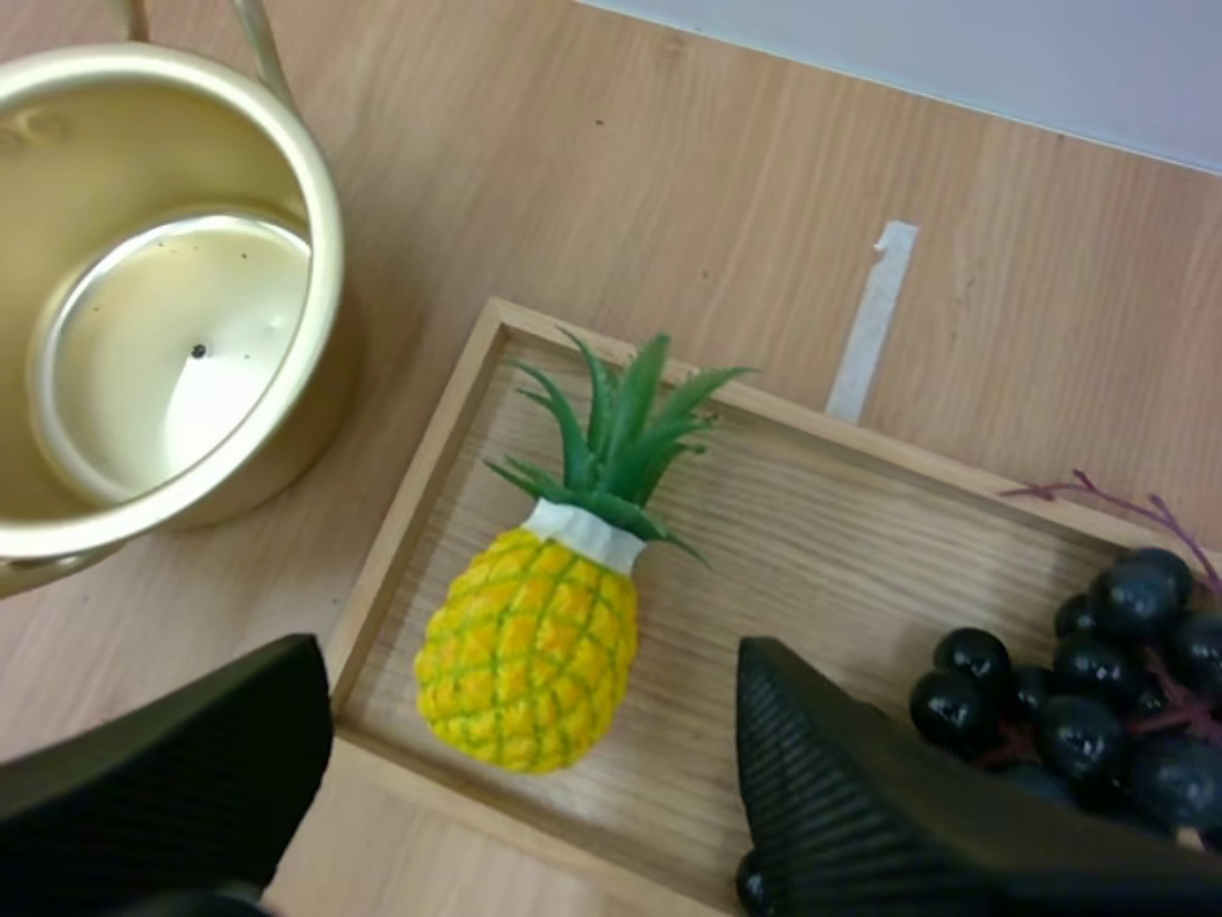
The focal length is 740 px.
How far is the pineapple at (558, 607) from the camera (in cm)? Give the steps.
Physical size ~ 12.1 cm
Opposite edges: (503, 766), (653, 338)
Size in pixels = sqrt((653 - 503)**2 + (766 - 338)**2) = 454 px
Depth = focal length * physical size / size in pixels = 740 * 12.1 / 454 = 19.7 cm
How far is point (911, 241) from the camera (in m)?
0.275
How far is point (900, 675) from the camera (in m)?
0.234
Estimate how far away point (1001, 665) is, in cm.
20.9
